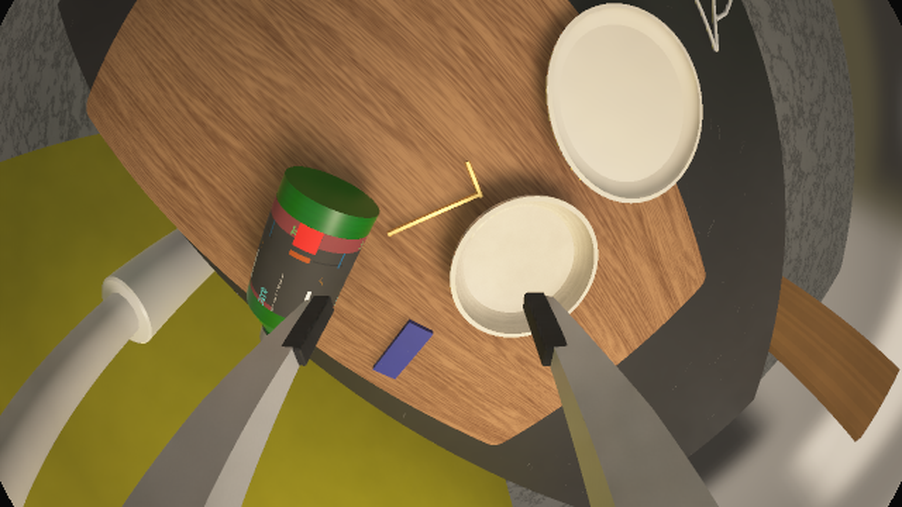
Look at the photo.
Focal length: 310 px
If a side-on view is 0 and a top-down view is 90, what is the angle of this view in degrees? 65
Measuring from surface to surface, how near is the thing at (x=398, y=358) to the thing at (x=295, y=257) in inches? 2.8
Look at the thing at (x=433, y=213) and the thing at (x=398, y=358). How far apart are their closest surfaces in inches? 3.2
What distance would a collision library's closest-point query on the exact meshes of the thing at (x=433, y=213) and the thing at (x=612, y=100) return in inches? 2.5
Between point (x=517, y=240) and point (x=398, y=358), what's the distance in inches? 6.1
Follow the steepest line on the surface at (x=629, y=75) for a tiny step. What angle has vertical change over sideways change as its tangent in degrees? 0
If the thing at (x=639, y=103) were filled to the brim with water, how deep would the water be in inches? 0.5
